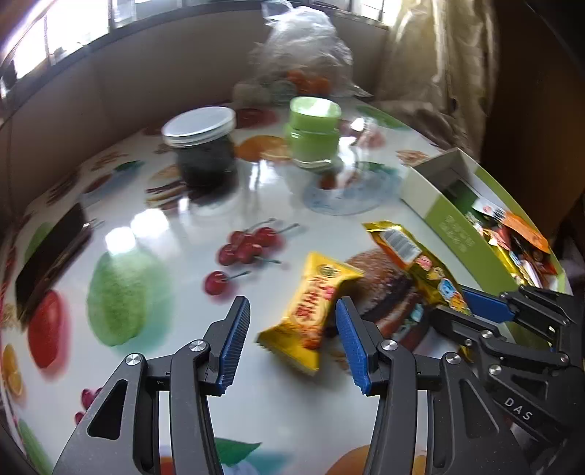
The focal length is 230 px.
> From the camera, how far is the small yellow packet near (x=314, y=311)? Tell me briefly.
In camera coordinates, the small yellow packet near (x=314, y=311) has a depth of 0.120 m.
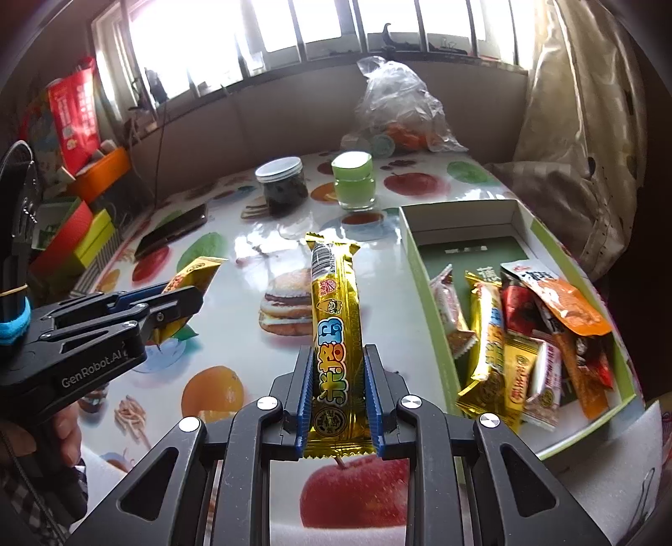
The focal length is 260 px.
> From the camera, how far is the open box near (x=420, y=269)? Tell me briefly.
In camera coordinates, the open box near (x=420, y=269) has a depth of 0.192 m.
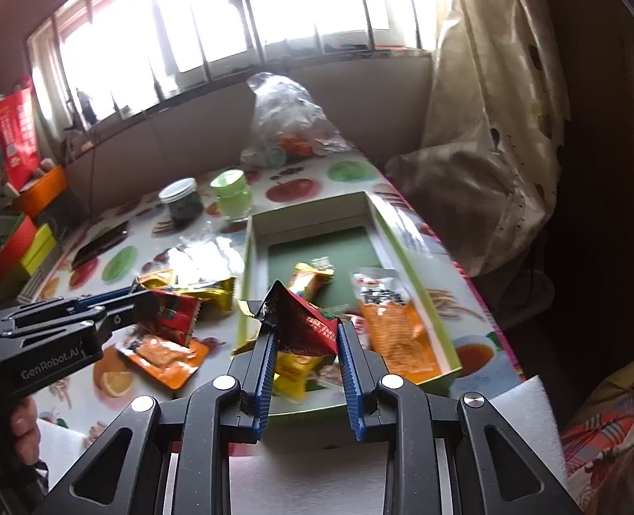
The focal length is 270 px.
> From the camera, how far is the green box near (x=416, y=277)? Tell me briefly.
In camera coordinates, the green box near (x=416, y=277) has a depth of 0.207 m.
